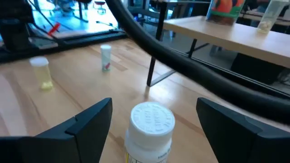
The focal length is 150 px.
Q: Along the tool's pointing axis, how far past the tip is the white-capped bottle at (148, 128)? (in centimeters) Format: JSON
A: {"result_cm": 0.7}
